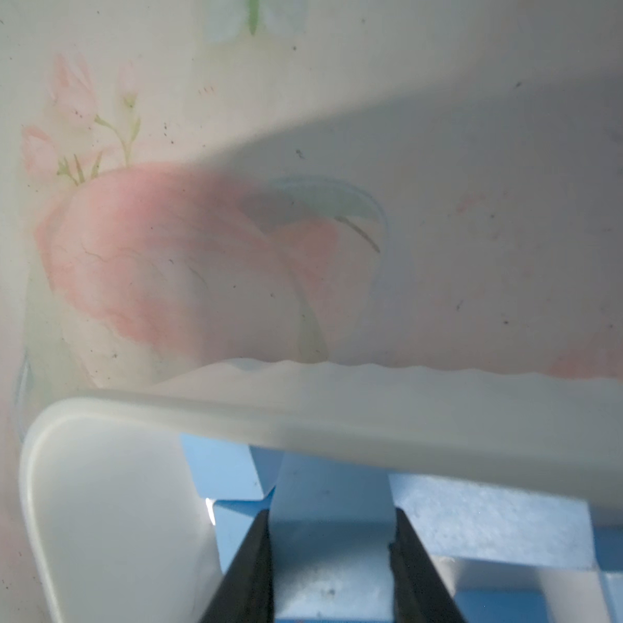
Q1. Tell me the horizontal and vertical moves to align the end effector with the blue block at column 330, row 509. In cm, please.
A1. Right 0.1 centimetres; up 1.5 centimetres.

Q2. Let me know the depth of the blue block at column 330, row 509. In cm, please.
A2. 8.2 centimetres.

